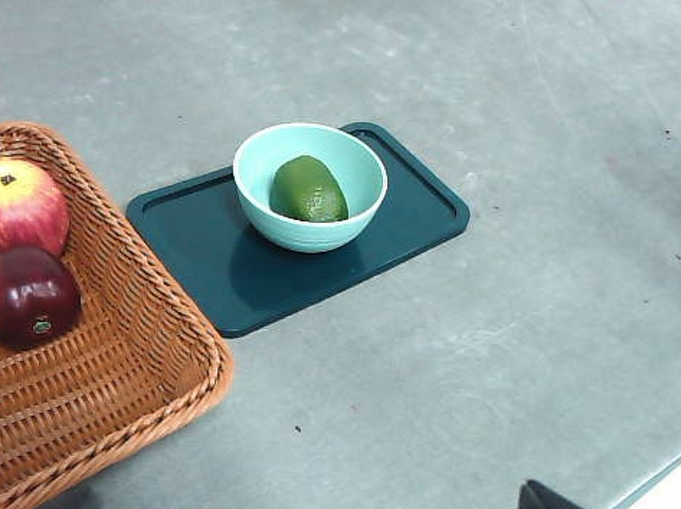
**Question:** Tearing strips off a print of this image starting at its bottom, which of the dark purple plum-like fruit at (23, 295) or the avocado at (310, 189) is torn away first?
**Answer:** The dark purple plum-like fruit

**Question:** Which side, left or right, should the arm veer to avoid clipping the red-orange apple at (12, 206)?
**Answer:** Right

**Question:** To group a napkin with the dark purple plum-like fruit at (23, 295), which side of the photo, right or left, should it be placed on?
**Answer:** Left

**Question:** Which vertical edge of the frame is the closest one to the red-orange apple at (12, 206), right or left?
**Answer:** Left

